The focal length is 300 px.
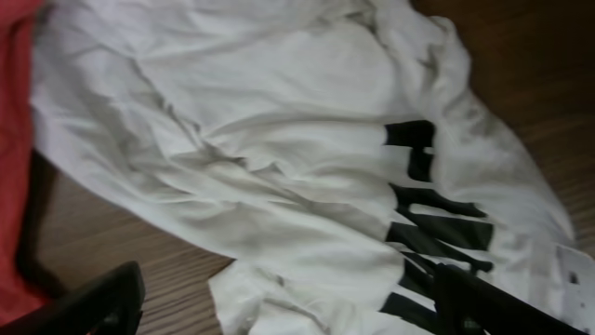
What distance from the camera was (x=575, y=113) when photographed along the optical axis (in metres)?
0.219

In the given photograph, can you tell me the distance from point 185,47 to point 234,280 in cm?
17.4

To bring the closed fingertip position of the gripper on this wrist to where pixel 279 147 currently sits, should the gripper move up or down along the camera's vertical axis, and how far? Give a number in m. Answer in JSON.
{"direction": "up", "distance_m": 0.047}

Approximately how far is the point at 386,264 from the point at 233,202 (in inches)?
4.56

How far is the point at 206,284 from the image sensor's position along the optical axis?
0.237 m

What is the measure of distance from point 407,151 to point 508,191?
71mm

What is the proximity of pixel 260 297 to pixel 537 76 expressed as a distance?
0.857ft

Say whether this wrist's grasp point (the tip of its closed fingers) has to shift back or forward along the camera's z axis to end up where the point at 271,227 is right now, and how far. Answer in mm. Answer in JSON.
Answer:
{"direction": "forward", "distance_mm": 112}

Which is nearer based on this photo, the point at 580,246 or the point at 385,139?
the point at 385,139

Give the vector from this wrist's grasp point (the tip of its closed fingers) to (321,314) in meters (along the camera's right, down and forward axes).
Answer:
(0.021, 0.083, 0.145)

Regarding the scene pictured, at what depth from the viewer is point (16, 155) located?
20.7 centimetres

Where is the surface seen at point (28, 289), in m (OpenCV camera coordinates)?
(-0.204, 0.094, 0.229)

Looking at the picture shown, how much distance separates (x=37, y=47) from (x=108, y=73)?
0.156 ft

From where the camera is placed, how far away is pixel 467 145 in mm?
187

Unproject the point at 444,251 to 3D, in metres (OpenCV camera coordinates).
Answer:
(0.109, 0.062, 0.217)

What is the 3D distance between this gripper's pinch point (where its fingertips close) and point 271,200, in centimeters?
11.2

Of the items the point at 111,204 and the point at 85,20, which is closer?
the point at 85,20

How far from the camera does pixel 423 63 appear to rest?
0.562 feet

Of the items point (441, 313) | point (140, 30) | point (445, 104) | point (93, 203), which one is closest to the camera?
point (441, 313)

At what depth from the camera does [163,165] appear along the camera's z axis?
8.58 inches

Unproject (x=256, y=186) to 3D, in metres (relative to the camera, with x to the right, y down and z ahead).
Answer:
(-0.026, 0.014, 0.206)

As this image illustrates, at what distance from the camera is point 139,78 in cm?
20.6

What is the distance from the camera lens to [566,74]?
214mm

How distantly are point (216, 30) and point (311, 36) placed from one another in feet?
0.218

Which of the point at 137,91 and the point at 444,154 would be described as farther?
the point at 137,91

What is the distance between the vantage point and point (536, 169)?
213 millimetres

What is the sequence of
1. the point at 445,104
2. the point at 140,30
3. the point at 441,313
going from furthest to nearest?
the point at 140,30, the point at 445,104, the point at 441,313
